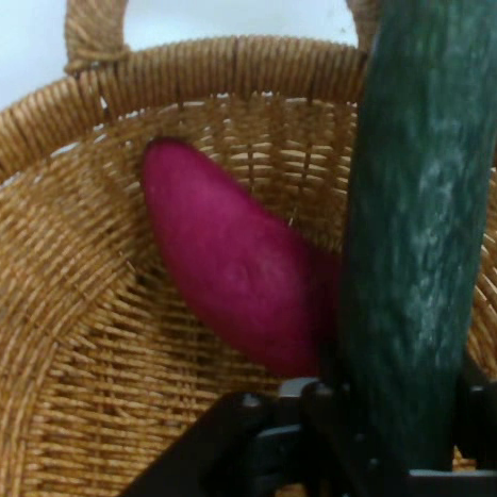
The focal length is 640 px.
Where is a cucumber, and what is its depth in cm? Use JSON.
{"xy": [434, 100], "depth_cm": 13.7}
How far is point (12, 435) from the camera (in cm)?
24.1
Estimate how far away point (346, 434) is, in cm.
11.5
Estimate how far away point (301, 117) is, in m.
0.23
